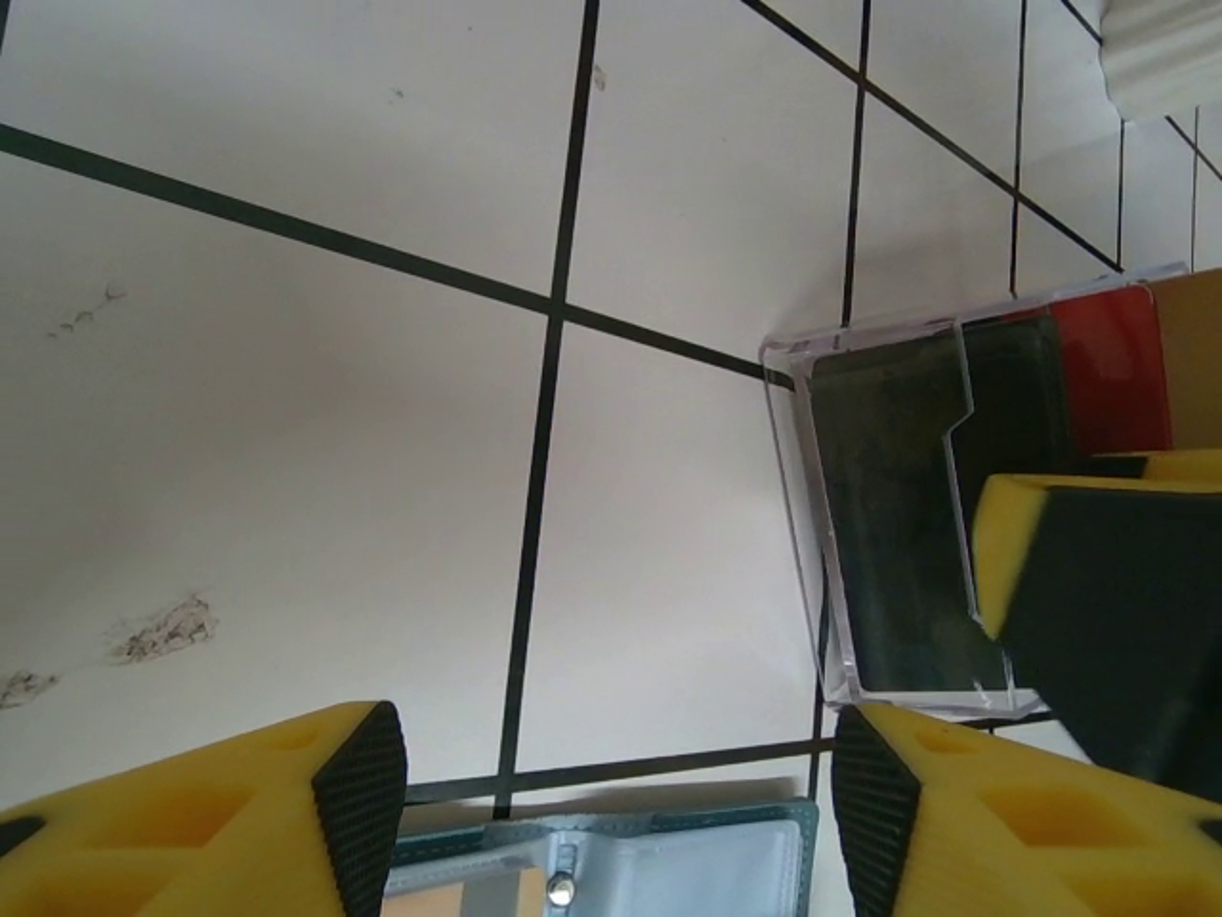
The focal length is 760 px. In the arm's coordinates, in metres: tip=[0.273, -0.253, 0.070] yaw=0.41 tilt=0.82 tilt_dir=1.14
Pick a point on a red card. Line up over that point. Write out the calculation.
Red card: pixel (1112, 365)
Where the gripper would land: (411, 657)
Error right in the image ≈ 0.167 m
Error up in the image ≈ 0.065 m
Image right, in the arm's axes = (cos(yaw), sin(yaw)) = (cos(0.41), sin(0.41)) = (0.917, 0.399)
Image up, in the arm's axes = (-sin(yaw), cos(yaw)) = (-0.399, 0.917)
Move = error right × image right + error up × image up = 0.167 × (0.917, 0.399) + 0.065 × (-0.399, 0.917) = (0.127, 0.126) m
Goal = tip + move = (0.273, -0.253) + (0.127, 0.126) = (0.400, -0.127) m
Distance to move = √(0.127² + 0.126²) = 0.179 m
Lined up before moving (within 0.02 m)? 0.179 ≥ 0.02, so no
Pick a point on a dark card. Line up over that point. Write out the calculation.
Dark card: pixel (898, 518)
Where the gripper would land: (411, 657)
Error right in the image ≈ 0.119 m
Error up in the image ≈ 0.025 m
Image right, in the arm's axes = (cos(yaw), sin(yaw)) = (cos(0.41), sin(0.41)) = (0.917, 0.399)
Image up, in the arm's axes = (-sin(yaw), cos(yaw)) = (-0.399, 0.917)
Move = error right × image right + error up × image up = 0.119 × (0.917, 0.399) + 0.025 × (-0.399, 0.917) = (0.099, 0.070) m
Goal = tip + move = (0.273, -0.253) + (0.099, 0.070) = (0.372, -0.183) m
Distance to move = √(0.099² + 0.070²) = 0.121 m
Lined up before moving (within 0.02 m)? 0.121 ≥ 0.02, so no
